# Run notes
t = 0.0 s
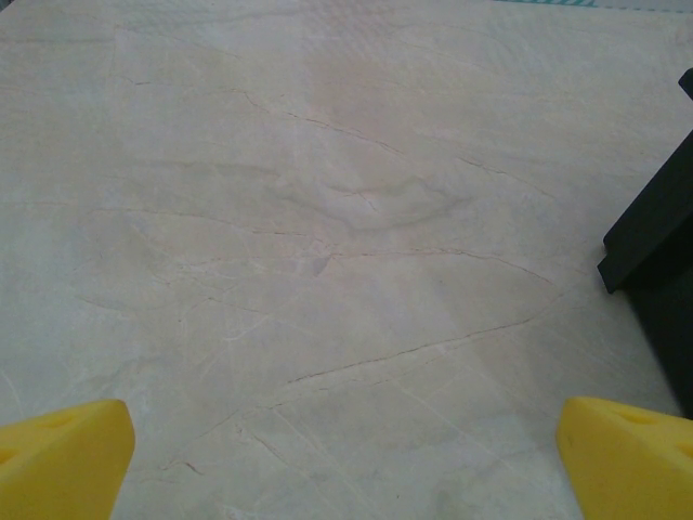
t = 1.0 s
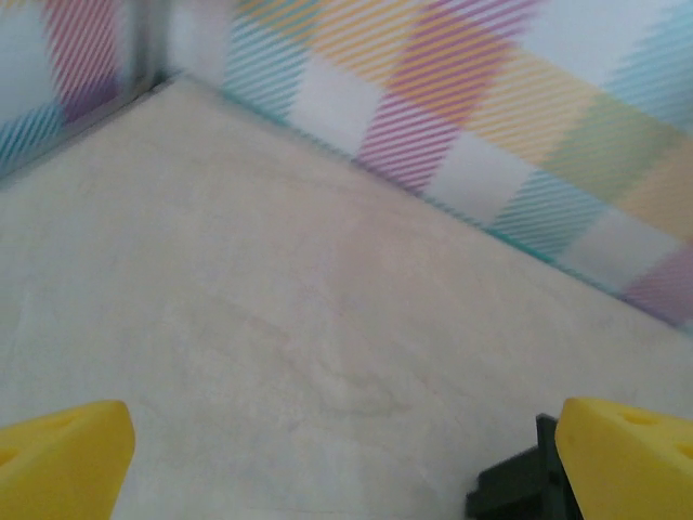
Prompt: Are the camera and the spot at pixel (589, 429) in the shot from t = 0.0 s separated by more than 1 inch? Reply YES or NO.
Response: YES

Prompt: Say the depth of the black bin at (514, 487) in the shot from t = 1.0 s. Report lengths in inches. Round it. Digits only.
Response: 9

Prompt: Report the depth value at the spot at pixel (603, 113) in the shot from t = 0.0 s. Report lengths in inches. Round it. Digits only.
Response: 10

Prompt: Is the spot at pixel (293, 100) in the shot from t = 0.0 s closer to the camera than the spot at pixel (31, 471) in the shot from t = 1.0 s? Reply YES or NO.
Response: NO

